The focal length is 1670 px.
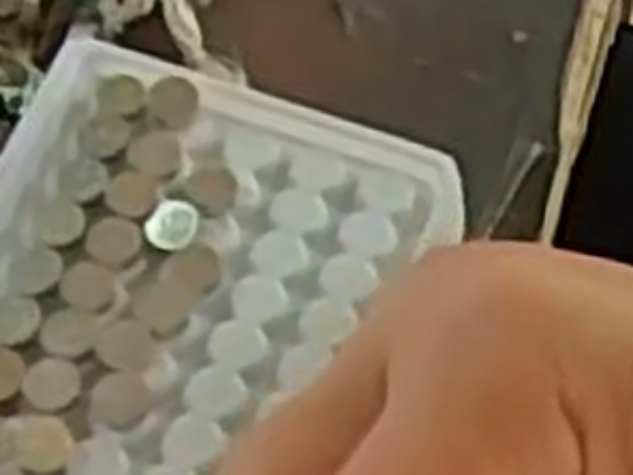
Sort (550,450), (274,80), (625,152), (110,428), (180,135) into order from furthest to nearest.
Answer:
(625,152), (274,80), (180,135), (110,428), (550,450)

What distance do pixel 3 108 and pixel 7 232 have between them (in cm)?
3.1

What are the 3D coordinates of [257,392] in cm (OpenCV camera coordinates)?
(-1.2, 3.2, 34.7)

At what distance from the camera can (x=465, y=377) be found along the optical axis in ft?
0.661

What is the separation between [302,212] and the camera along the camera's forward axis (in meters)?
0.367

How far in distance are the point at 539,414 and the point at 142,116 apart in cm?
19.3

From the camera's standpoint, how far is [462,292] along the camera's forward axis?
0.209 metres

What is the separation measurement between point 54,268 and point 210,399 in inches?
1.70

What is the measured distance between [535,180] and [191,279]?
0.098 m

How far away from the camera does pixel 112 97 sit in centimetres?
37.6

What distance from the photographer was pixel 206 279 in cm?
35.6

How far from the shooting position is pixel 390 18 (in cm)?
43.2

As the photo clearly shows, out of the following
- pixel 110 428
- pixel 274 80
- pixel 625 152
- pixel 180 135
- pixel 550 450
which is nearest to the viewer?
pixel 550 450

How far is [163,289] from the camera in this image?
13.88 inches

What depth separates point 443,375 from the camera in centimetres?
20.2

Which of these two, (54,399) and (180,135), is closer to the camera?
(54,399)

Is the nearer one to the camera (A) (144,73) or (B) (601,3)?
(A) (144,73)

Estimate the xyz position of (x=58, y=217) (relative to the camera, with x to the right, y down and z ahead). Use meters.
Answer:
(-0.055, -0.004, 0.361)

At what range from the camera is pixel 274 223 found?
1.203 feet

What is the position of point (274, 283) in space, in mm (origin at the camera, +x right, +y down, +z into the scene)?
(-9, 10, 358)

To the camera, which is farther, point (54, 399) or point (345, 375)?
point (54, 399)

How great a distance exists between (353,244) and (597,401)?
0.166 m
